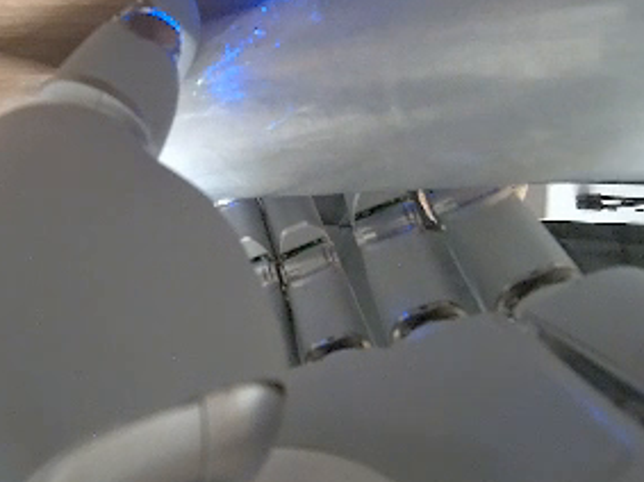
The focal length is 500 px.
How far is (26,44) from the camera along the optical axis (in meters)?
0.172

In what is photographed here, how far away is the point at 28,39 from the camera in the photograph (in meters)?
0.167

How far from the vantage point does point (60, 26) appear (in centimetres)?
15.5

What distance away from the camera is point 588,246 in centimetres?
87.0
